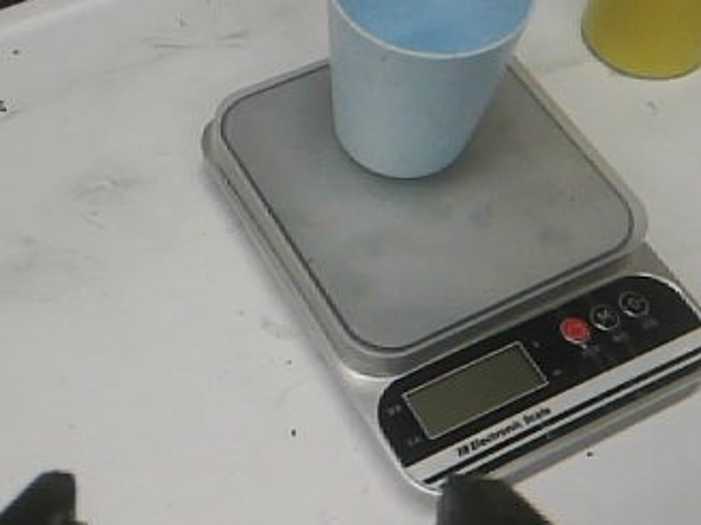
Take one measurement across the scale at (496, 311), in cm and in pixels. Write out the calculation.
Real span ≈ 14.4 cm
Opposite edges: (314, 333), (597, 158)
Span in the image = √((597 - 314)² + (333 - 158)²) = 333 px
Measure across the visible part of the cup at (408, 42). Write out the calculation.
Real span ≈ 6.5 cm
Opposite edges: (331, 42), (513, 42)
Span in the image = 513 - 331 = 182 px
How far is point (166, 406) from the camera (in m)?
0.419
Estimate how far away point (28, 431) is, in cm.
41.1
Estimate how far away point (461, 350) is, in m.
0.411
